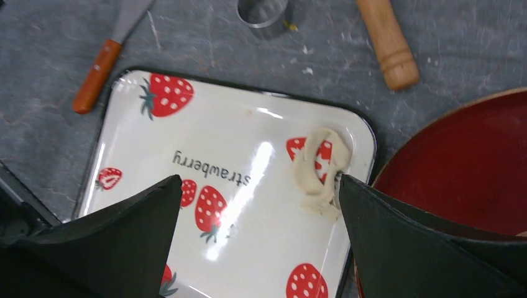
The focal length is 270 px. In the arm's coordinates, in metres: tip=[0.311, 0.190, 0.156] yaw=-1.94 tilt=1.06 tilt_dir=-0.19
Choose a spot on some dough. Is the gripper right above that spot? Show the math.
Dough: at (319, 198)
Spot straight below the gripper: (302, 184)
Offset right in the picture ≈ 0.017 m
Offset up in the picture ≈ -0.015 m
Picture right, in the arm's axes = (cos(yaw), sin(yaw)) = (cos(-1.94), sin(-1.94)) = (-0.361, -0.933)
Picture up, in the arm's axes = (-sin(yaw), cos(yaw)) = (0.933, -0.361)
Move = offset right × picture right + offset up × picture up = 0.017 × (-0.361, -0.933) + (-0.015) × (0.933, -0.361) = (-0.020, -0.010) m
Target = tip + move = (0.311, 0.190) + (-0.020, -0.010) = (0.291, 0.180) m
Distance to move = √((-0.020)² + (-0.010)²) = 0.022 m
Lined up (within 0.02 m)? 0.022 ≥ 0.02, so no
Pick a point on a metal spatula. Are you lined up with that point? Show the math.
Metal spatula: at (132, 13)
Spot straight below the gripper: (302, 184)
Offset right in the picture ≈ -0.242 m
Offset up in the picture ≈ 0.251 m
Picture right, in the arm's axes = (cos(yaw), sin(yaw)) = (cos(-1.94), sin(-1.94)) = (-0.361, -0.933)
Picture up, in the arm's axes = (-sin(yaw), cos(yaw)) = (0.933, -0.361)
Move = offset right × picture right + offset up × picture up = -0.242 × (-0.361, -0.933) + 0.251 × (0.933, -0.361) = (0.322, 0.135) m
Target = tip + move = (0.311, 0.190) + (0.322, 0.135) = (0.633, 0.325) m
Distance to move = √(0.322² + 0.135²) = 0.349 m
Lined up (within 0.02 m)? 0.349 ≥ 0.02, so no
